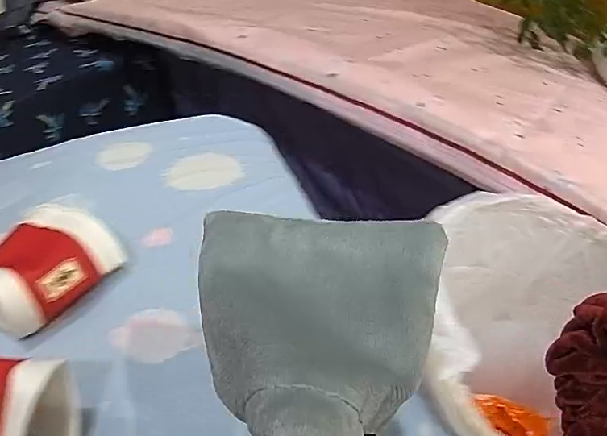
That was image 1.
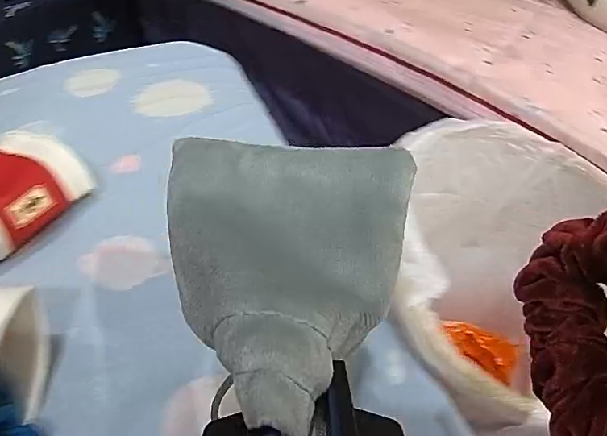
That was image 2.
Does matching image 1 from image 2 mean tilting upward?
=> yes
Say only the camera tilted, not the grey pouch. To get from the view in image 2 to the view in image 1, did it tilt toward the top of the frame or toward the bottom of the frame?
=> toward the top of the frame
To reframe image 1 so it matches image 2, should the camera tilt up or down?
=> down
